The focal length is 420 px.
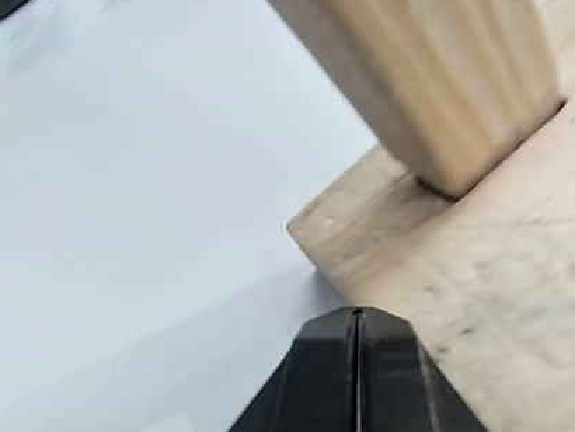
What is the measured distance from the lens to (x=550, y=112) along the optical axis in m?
0.10

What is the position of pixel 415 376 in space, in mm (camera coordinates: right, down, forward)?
(21, 26, 64)

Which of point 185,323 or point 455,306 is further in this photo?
point 185,323

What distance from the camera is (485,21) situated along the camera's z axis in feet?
0.28

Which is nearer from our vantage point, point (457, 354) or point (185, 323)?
point (457, 354)

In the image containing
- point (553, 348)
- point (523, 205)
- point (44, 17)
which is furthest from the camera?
point (44, 17)

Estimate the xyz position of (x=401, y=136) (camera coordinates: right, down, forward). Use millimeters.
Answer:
(26, -18, 98)

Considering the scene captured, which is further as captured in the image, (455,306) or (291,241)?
(291,241)

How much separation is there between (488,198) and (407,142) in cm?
2.4

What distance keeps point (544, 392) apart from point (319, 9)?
82 millimetres

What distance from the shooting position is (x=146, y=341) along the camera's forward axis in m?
0.15

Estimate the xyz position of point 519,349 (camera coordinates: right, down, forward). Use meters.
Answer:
(0.045, 0.026, 0.075)

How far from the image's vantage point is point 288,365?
71mm

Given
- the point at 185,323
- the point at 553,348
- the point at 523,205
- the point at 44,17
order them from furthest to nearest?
the point at 44,17
the point at 185,323
the point at 523,205
the point at 553,348

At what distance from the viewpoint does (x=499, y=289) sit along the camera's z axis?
0.08 metres

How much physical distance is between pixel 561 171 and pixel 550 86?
0.02m

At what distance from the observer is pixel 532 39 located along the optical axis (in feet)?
0.30

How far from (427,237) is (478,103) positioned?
31mm

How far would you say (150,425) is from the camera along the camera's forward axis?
0.419 feet

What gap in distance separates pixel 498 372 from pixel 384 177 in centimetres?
6.5

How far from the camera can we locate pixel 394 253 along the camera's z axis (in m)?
0.10

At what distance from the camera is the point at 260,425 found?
2.36 inches
